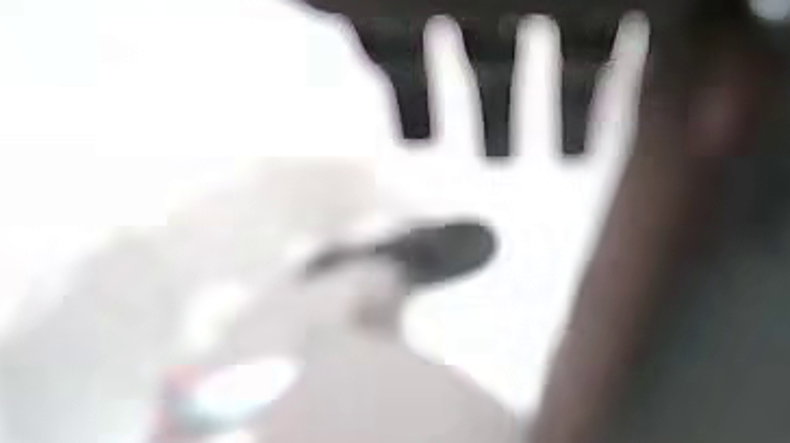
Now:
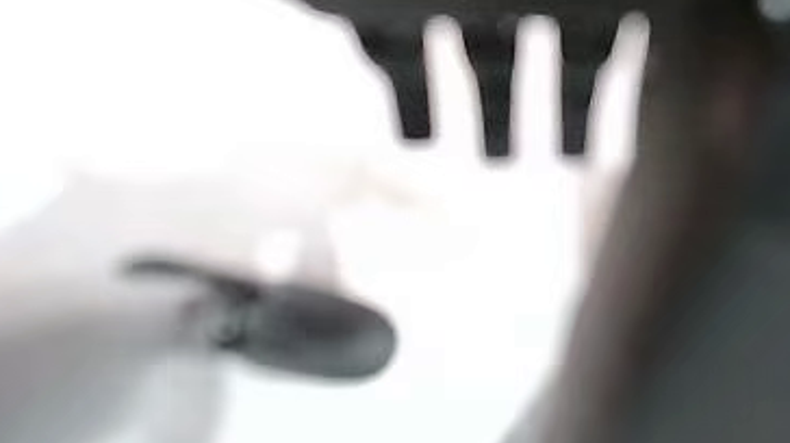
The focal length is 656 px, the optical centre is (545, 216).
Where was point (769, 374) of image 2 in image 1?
on the gripper
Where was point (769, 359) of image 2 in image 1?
on the gripper
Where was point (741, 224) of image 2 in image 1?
on the gripper
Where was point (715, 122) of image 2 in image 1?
on the gripper
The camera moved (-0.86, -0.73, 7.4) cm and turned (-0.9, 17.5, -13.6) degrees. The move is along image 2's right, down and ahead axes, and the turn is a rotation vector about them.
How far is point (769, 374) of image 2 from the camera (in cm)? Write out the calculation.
Same point in image 1: it moves with the camera, so can't triangulate
Depth by eye ≈ 7.3 cm
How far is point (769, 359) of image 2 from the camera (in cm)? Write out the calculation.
Same point in image 1: it moves with the camera, so can't triangulate
Depth by eye ≈ 7.2 cm
